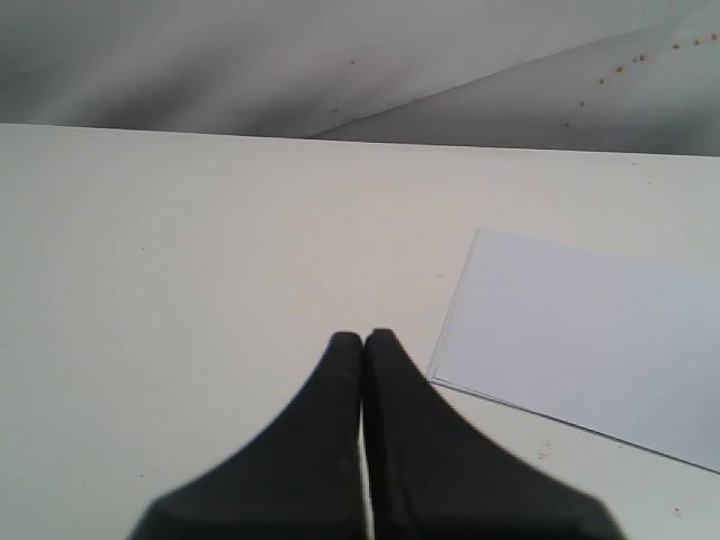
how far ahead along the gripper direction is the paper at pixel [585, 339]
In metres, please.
About 0.27 m, forward only.
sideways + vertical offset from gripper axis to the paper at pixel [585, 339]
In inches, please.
The gripper should go 7 in right and 6 in down.
